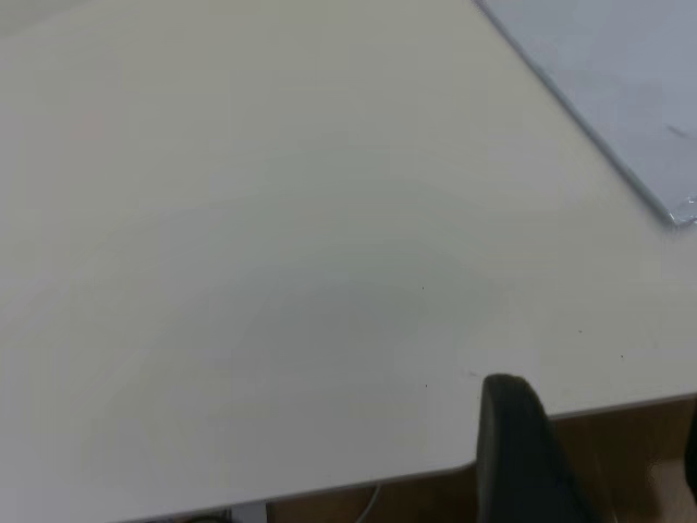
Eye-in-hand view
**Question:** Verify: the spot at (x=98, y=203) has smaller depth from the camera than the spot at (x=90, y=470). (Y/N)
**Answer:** N

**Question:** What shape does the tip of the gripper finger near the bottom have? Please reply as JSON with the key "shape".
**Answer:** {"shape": "rounded"}

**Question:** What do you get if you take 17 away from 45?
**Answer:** Taking 17 away from 45 leaves 28.

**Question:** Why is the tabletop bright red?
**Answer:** It isn't red; it's pale off-white.

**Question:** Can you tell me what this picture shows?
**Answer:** It looks down on a mostly bare, pale tabletop with a flat grey item at the upper right, a dark gripper finger at the bottom edge and a brown surface below.

